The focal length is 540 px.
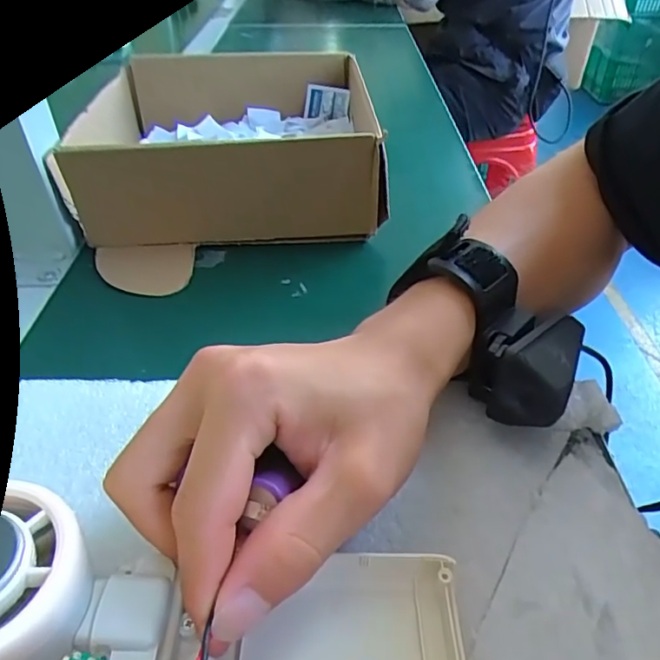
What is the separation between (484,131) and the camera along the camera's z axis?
125.1 cm

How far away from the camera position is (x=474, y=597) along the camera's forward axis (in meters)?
0.19

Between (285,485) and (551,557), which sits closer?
(285,485)

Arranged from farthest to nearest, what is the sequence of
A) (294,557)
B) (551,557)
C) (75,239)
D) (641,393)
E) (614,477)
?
(641,393)
(75,239)
(614,477)
(551,557)
(294,557)

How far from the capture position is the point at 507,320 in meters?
0.25

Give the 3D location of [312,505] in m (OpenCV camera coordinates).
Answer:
(-0.005, 0.050, 0.154)

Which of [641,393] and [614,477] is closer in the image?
[614,477]

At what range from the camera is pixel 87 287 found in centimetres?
34.5

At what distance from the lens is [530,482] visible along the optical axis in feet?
0.74

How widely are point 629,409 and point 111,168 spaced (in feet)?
4.04

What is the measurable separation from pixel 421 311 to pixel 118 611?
0.15 m

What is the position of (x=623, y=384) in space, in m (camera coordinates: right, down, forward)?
(0.691, 0.128, 1.274)

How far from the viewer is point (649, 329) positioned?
1400mm

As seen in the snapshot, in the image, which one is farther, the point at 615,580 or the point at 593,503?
the point at 593,503

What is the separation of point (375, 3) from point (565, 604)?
114.9 cm

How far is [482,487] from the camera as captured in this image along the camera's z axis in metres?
0.22

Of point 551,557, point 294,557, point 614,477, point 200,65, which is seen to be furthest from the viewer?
point 200,65

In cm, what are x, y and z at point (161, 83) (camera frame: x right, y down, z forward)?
(-15.0, -22.0, 48.4)

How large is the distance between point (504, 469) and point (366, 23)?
0.89 m

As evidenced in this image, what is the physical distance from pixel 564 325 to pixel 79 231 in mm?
308

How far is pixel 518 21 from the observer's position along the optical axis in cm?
113.5

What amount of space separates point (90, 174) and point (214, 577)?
27.5 centimetres

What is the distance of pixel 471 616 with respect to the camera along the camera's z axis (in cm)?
18.4
